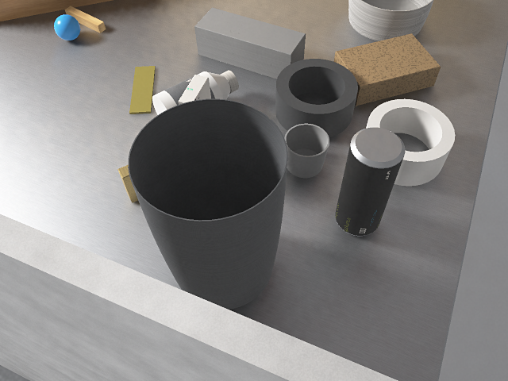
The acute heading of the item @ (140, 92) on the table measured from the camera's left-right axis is 87 degrees.
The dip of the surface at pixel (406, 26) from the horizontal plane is 85 degrees.
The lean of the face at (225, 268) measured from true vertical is 2 degrees.
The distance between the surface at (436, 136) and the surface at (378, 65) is 14.2 cm.
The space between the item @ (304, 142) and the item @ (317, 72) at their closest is 1.7 cm.
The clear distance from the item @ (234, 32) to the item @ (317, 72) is 1.2 cm.
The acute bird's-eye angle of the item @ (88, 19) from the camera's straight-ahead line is 53 degrees.
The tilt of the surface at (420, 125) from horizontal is 90 degrees.
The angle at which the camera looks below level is 54 degrees.
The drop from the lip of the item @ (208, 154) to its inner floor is 18.4 cm.
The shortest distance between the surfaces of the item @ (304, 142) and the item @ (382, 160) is 5.0 cm.
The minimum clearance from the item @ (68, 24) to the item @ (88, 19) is 1.7 cm.
